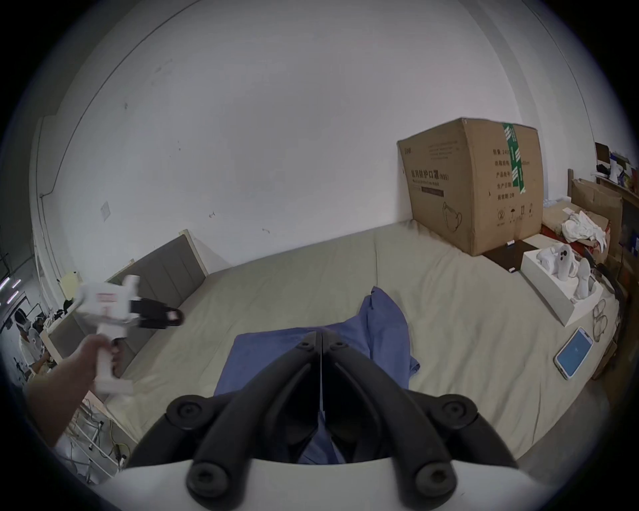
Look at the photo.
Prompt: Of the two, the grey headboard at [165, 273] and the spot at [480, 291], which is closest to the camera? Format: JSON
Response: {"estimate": "spot at [480, 291]"}

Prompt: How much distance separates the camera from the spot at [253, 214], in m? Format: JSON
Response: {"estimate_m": 1.123}

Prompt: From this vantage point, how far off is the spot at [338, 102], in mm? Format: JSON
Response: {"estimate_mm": 845}

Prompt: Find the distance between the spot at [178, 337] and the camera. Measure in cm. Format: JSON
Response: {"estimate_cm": 59.7}

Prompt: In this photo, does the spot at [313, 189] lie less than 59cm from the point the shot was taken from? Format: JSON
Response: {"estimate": false}

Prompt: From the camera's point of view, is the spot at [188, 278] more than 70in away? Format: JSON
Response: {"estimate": false}

